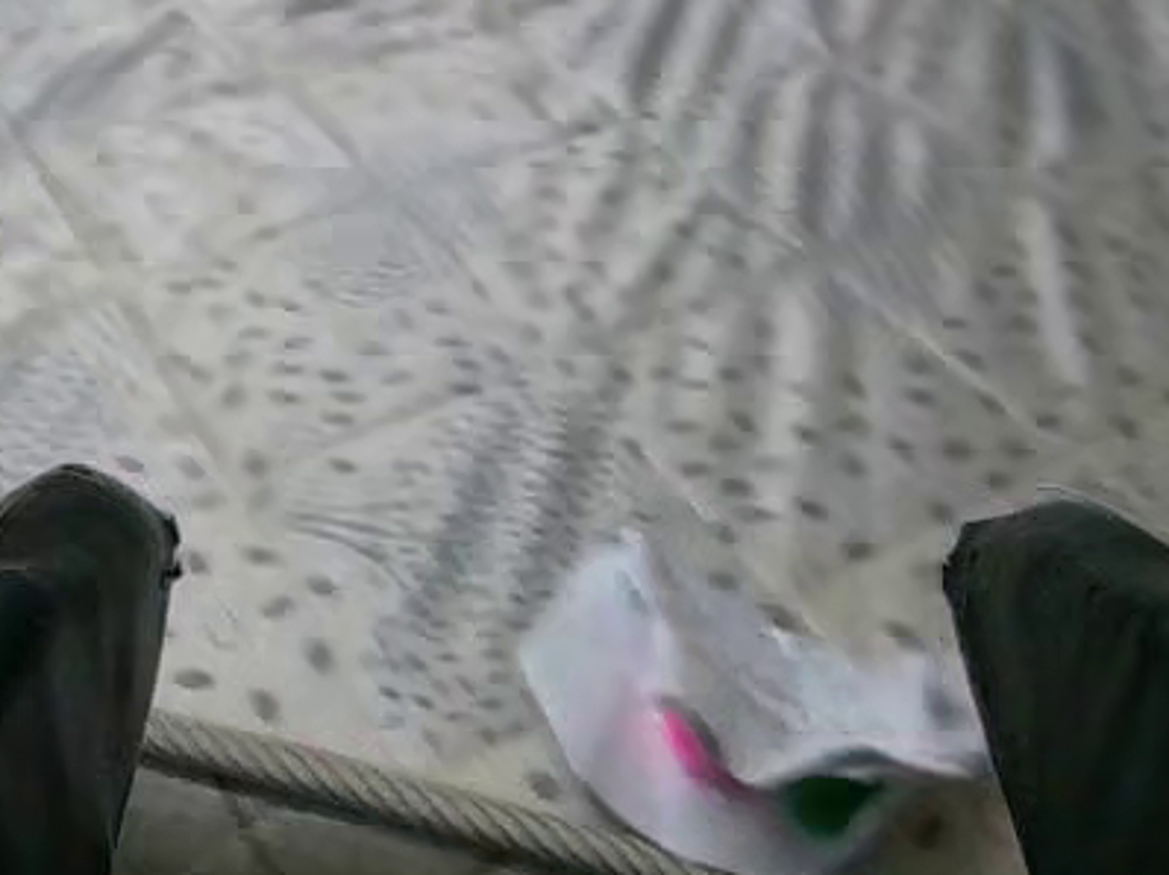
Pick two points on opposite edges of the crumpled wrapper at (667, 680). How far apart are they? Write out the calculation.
Real span: about 8.5 cm
Edges: (538, 614), (901, 801)
Span in pixels = sqrt((901 - 538)^2 + (801 - 614)^2) = 408 px
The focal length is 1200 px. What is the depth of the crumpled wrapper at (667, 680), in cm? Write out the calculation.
Depth = focal length * real span / span in pixels = 1200 * 8.5 / 408 = 25.0 cm
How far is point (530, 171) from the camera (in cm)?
41.4
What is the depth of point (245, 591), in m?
0.29
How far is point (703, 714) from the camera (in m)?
0.23
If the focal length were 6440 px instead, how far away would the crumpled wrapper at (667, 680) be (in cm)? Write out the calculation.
Depth = focal length * real span / span in pixels = 6440 * 8.5 / 408 = 134.2 cm
